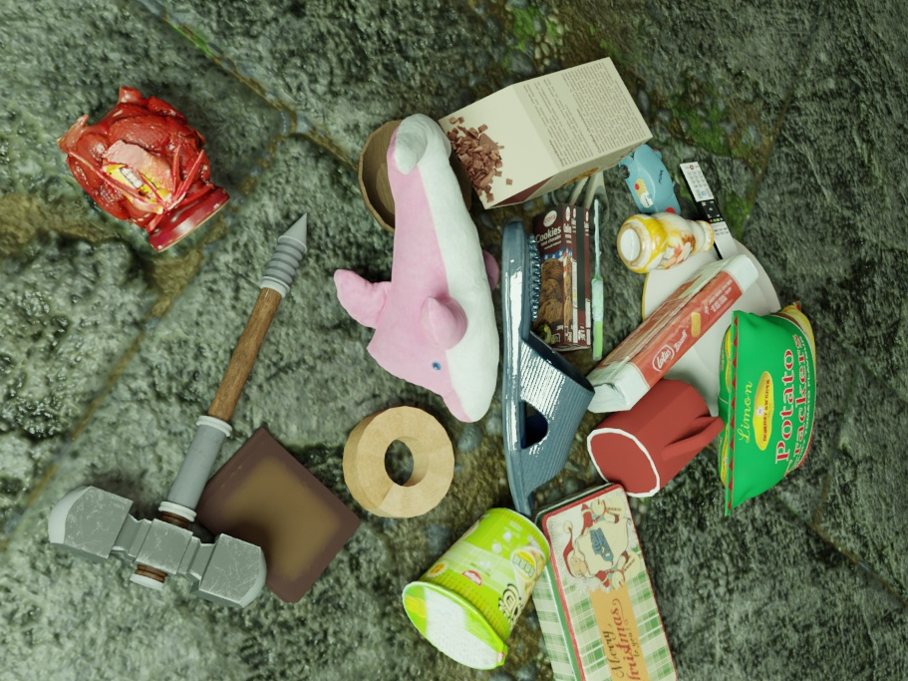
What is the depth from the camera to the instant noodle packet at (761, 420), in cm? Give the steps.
Edge pixels: (738, 310), (737, 507)
Physical size across the view ≈ 20.8 cm
Apparent size = sqrt((738 - 737)^2 + (507 - 310)^2) = 197 px
Focal length ≈ 910 px
Depth = focal length * physical size / apparent size = 910 * 20.8 / 197 = 96.1 cm
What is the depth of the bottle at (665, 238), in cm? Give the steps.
Edge pixels: (616, 244), (713, 236)
Physical size across the view ≈ 10.5 cm
Apparent size = sqrt((713 - 616)^2 + (244 - 236)^2) = 97 px
Depth = focal length * physical size / apparent size = 910 * 10.5 / 97 = 98.5 cm
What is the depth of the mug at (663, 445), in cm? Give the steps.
Edge pixels: (604, 479), (701, 395)
Physical size across the view ≈ 12.6 cm
Apparent size = sqrt((701 - 604)^2 + (479 - 395)^2) = 128 px
Depth = focal length * physical size / apparent size = 910 * 12.6 / 128 = 89.6 cm
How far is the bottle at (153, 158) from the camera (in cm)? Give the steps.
Edge pixels: (81, 116), (188, 235)
Physical size across the view ≈ 11.8 cm
Apparent size = sqrt((188 - 81)^2 + (235 - 116)^2) = 160 px
Depth = focal length * physical size / apparent size = 910 * 11.8 / 160 = 67.1 cm
